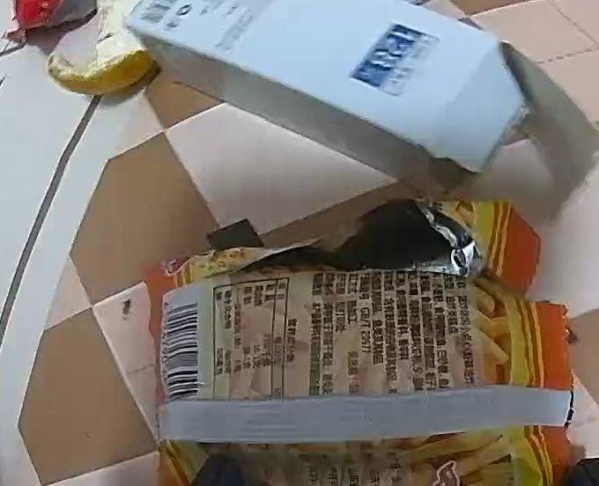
* **the surface at (541, 370) depth:** 9 cm
* **front-most of the surface at (19, 276), the surface at (429, 35):** the surface at (429, 35)
* **the surface at (482, 350) ↔ the surface at (280, 40) distance:** 8 cm
* **real distance the surface at (541, 370) to the surface at (286, 47):** 9 cm
